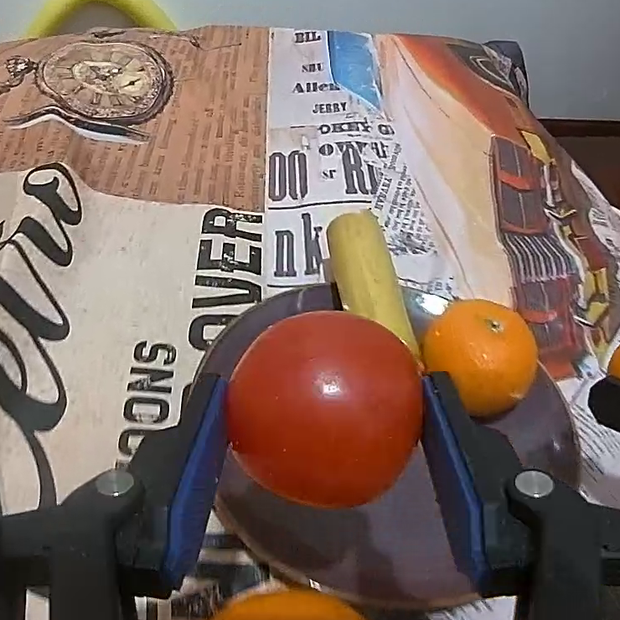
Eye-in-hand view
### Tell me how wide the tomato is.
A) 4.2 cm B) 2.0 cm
A) 4.2 cm

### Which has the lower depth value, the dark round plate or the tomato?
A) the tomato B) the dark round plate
A) the tomato

